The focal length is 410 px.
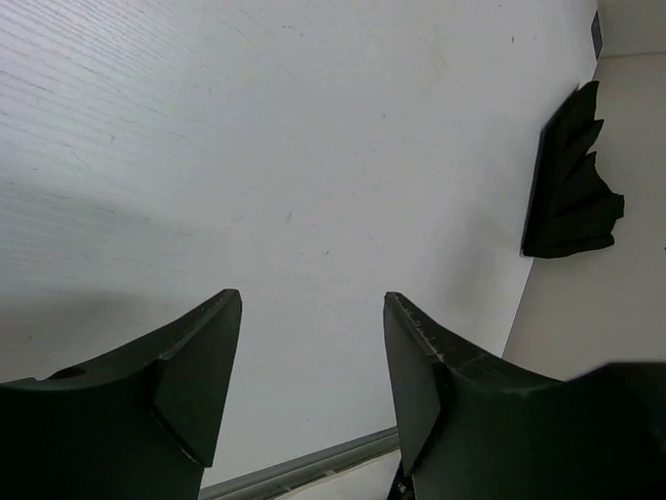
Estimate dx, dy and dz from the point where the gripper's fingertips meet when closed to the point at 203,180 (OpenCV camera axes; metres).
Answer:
(-0.061, -0.057, 0.074)

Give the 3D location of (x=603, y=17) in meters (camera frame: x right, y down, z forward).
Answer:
(0.463, -0.394, 0.674)

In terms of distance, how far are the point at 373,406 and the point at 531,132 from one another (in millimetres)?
449

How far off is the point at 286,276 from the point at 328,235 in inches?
1.88

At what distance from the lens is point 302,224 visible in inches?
11.37

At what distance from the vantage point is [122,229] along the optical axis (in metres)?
0.198

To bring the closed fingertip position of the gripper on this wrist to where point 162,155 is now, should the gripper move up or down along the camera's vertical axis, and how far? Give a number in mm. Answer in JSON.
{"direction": "up", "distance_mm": 66}

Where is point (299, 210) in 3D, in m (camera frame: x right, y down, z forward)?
(-0.018, -0.030, 0.283)

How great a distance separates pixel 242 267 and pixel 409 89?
209mm

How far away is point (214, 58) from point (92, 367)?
17.9 cm

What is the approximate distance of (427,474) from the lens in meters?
0.086

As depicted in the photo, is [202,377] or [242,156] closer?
[202,377]

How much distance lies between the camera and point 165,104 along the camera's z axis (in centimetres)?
19.8

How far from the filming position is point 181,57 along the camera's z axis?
0.649 ft

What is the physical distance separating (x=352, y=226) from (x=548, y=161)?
0.478 m

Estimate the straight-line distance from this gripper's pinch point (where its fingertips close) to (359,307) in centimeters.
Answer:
22.6

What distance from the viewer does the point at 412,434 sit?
0.098 m

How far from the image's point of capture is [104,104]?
178mm

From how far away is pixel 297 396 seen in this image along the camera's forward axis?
335 millimetres

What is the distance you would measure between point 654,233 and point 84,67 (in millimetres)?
850

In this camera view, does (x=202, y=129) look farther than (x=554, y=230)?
No

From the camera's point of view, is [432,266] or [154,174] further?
[432,266]

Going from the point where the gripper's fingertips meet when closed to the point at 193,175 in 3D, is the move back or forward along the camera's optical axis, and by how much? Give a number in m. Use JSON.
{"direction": "forward", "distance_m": 0.069}

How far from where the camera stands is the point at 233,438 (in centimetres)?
29.1

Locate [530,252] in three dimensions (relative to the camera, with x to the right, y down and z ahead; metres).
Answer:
(0.358, -0.002, 0.710)

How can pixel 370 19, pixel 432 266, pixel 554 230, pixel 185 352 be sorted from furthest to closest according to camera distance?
1. pixel 554 230
2. pixel 432 266
3. pixel 370 19
4. pixel 185 352

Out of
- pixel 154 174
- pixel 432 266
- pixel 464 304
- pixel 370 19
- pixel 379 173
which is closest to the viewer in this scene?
pixel 154 174
